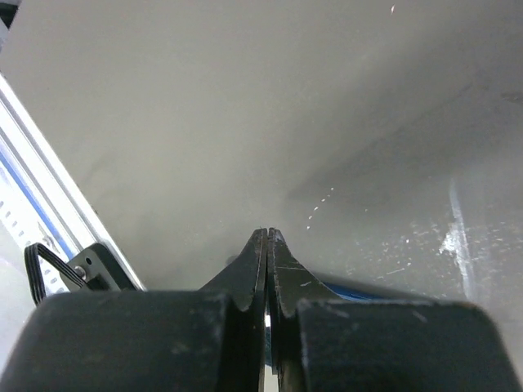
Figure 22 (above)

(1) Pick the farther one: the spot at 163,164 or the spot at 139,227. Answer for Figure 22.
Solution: The spot at 139,227.
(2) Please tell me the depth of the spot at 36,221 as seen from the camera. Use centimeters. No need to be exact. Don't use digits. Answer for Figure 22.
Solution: Twenty-eight centimetres.
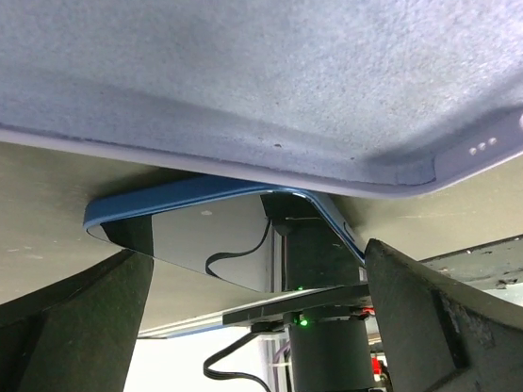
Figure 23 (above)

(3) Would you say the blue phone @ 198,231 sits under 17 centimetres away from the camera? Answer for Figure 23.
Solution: Yes.
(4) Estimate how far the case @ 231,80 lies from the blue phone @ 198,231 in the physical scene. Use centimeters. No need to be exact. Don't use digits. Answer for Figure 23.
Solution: Six centimetres.
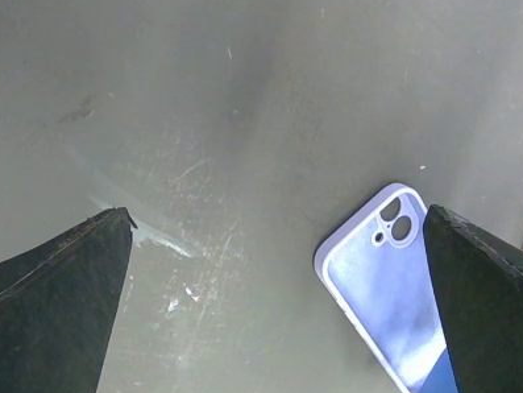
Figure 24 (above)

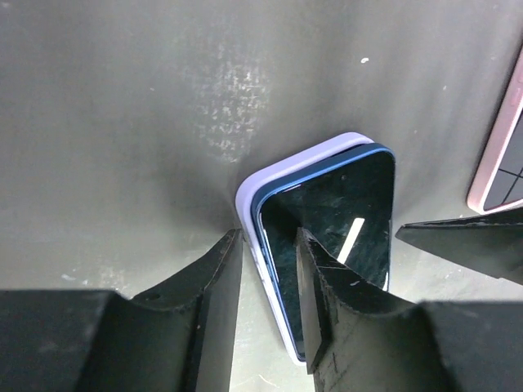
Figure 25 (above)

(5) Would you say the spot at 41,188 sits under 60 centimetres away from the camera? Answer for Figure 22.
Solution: Yes.
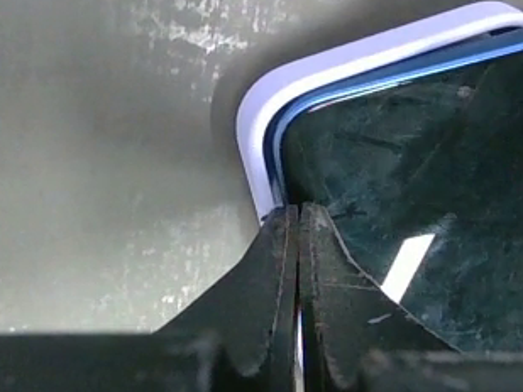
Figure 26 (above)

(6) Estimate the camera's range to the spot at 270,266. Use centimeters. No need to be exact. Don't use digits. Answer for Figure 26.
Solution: Eleven centimetres.
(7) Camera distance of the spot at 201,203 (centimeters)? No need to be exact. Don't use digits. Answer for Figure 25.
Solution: Fourteen centimetres.
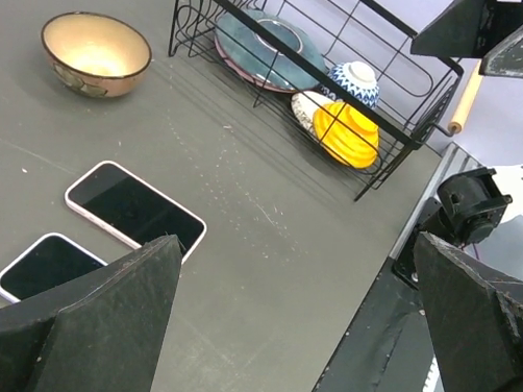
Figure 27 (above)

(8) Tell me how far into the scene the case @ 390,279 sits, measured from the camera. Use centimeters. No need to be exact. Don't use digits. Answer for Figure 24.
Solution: Thirty-three centimetres.
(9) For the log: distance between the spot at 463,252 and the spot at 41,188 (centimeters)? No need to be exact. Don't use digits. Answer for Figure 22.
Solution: Thirty-one centimetres.
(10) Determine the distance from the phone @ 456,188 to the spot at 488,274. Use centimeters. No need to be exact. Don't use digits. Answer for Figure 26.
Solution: Three centimetres.
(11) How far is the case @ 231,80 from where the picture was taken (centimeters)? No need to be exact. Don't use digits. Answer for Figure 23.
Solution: Seven centimetres.
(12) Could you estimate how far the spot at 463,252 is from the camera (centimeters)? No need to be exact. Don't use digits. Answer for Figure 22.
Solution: Fourteen centimetres.
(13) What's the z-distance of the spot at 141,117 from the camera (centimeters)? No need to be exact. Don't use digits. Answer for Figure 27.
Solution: Fifty-eight centimetres.
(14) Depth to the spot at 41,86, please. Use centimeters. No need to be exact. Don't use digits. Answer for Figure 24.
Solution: Twenty-one centimetres.
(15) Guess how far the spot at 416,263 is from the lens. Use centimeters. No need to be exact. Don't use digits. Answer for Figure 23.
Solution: Eleven centimetres.
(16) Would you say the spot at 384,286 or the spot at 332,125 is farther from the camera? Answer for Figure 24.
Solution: The spot at 384,286.
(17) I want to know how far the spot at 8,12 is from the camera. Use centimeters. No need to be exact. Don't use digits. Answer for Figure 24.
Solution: Nineteen centimetres.
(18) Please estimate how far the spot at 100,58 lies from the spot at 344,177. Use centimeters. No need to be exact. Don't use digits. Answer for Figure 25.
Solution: Ten centimetres.
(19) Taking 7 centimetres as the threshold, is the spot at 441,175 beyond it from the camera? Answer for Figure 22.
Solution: Yes.
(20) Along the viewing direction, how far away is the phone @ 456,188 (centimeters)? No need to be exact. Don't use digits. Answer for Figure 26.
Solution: Fifteen centimetres.
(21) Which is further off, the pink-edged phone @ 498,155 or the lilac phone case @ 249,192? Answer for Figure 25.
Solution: The pink-edged phone.
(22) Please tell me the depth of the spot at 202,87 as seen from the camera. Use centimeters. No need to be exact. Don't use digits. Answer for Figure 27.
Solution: Sixty-six centimetres.
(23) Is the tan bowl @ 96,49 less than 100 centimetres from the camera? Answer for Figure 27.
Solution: Yes.
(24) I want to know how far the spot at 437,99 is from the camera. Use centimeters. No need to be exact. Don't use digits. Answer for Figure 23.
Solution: Seven centimetres.
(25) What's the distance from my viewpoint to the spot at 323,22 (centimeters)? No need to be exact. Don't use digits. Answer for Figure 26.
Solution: Fourteen centimetres.
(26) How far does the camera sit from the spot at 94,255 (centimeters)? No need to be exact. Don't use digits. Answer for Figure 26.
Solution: Fifteen centimetres.
